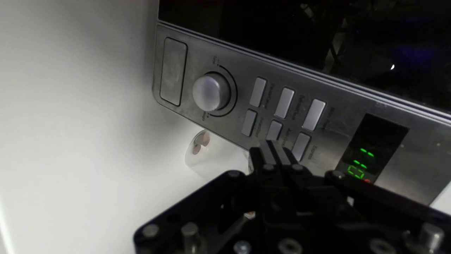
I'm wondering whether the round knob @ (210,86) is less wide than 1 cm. No
